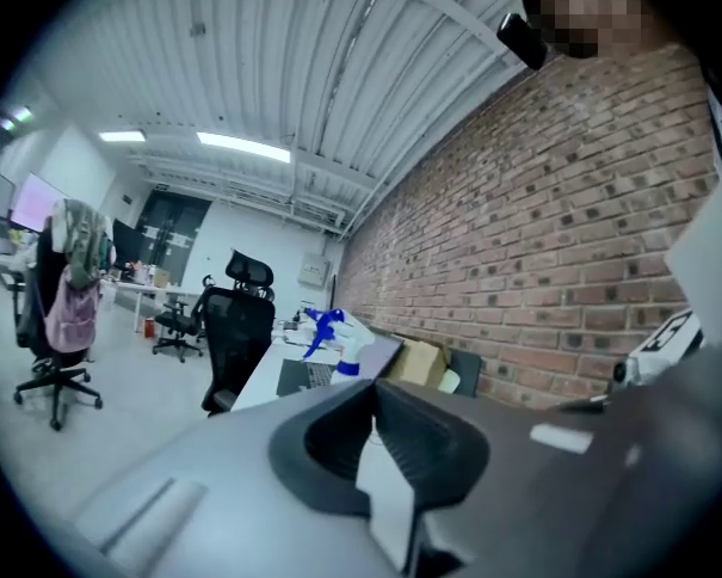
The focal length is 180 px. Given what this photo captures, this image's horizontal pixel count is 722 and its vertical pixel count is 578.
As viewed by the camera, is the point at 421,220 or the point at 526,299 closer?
the point at 526,299

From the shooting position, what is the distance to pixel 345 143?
1.733 m

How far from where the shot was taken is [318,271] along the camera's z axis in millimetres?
3377

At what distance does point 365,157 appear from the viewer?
1882mm

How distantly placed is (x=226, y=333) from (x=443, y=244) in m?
1.173

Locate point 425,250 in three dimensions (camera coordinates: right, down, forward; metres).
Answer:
(0.380, -0.231, 1.015)

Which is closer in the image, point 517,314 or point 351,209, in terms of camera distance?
point 517,314

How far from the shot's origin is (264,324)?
1024 millimetres

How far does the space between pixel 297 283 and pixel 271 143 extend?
7.508ft

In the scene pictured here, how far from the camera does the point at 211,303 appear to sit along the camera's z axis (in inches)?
26.69

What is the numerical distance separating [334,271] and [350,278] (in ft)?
3.553

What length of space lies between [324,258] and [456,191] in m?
2.866

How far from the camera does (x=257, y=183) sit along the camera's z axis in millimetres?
2382

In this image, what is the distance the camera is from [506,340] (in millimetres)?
463

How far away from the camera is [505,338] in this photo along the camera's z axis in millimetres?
469

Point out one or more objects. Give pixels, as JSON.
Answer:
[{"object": "bottle", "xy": [337, 340]}]

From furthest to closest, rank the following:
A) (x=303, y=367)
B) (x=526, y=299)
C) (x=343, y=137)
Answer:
(x=343, y=137) → (x=303, y=367) → (x=526, y=299)

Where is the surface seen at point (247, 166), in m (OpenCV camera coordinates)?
(-1.709, -1.838, 2.151)
